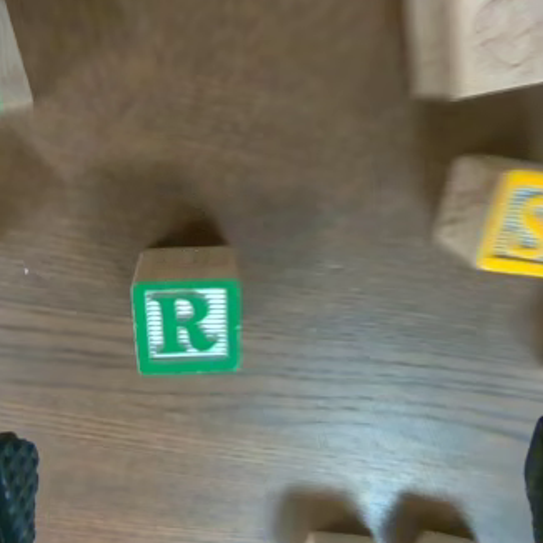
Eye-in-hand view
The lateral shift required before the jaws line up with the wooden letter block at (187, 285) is 21mm to the left.
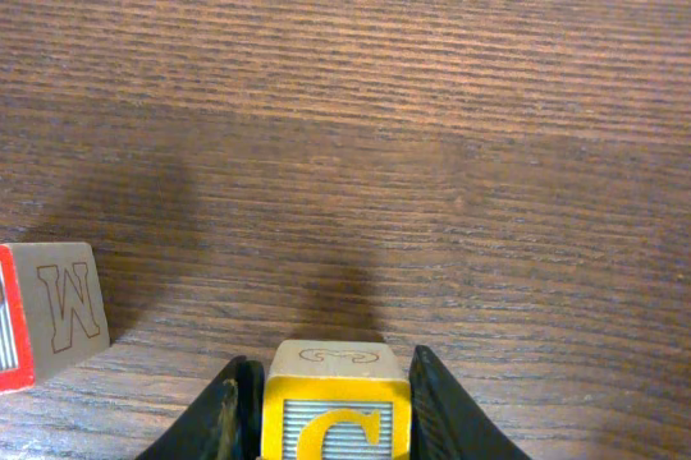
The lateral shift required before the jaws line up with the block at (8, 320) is 65mm to the left.
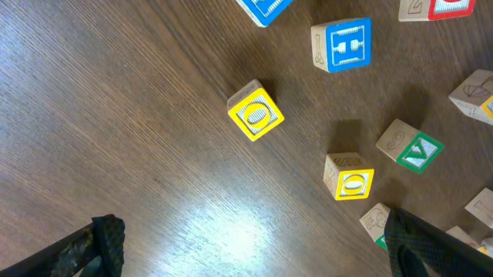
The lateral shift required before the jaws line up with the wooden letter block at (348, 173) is 85mm to the right.
